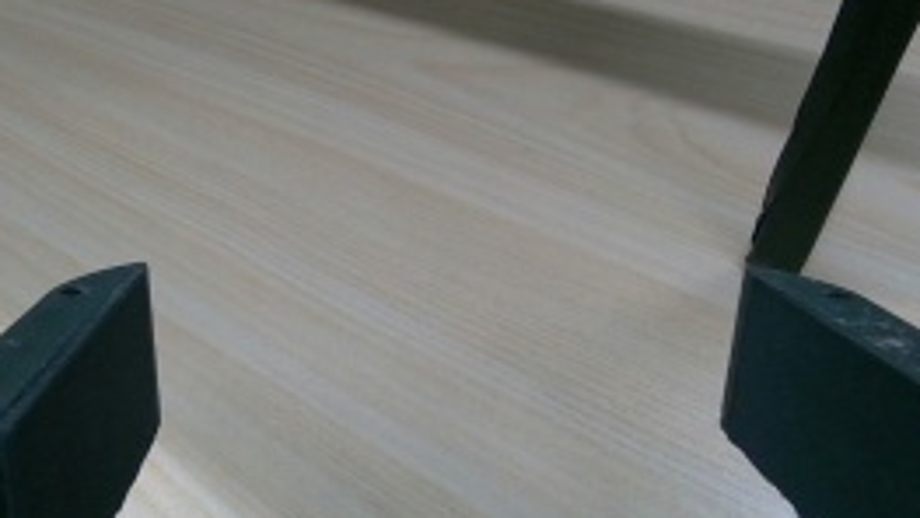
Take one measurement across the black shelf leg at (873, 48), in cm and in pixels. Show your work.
True size: about 1.8 cm
Opposite edges: (833, 30), (900, 60)
Size in pixels = sqrt((900 - 833)^2 + (60 - 30)^2) = 73 px
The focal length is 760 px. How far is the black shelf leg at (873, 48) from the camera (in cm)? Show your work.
Distance = focal length * true size / size in pixels = 760 * 1.8 / 73 = 18.7 cm
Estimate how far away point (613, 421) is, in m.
0.234
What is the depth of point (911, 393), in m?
0.072
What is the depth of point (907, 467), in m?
0.073
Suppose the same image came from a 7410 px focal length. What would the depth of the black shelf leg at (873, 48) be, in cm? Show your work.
Distance = focal length * true size / size in pixels = 7410 * 1.8 / 73 = 182.7 cm
